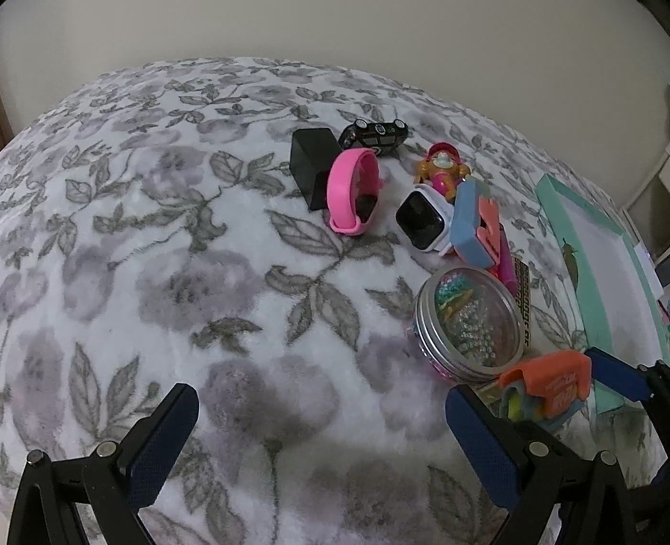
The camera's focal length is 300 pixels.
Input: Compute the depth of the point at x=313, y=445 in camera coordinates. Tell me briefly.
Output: Estimated at 12.0 centimetres.
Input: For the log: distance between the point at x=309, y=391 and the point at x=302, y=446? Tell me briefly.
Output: Best guess: 2.8 centimetres.
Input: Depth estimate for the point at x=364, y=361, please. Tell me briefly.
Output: It's 14.9 centimetres away.
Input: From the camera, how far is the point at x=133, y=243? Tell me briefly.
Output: Looks like 16.4 centimetres.
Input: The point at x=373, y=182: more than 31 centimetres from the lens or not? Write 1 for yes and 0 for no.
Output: 0
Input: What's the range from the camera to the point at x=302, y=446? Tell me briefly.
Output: Approximately 11.9 centimetres.
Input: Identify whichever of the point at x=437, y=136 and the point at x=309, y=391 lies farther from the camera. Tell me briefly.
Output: That's the point at x=437, y=136.
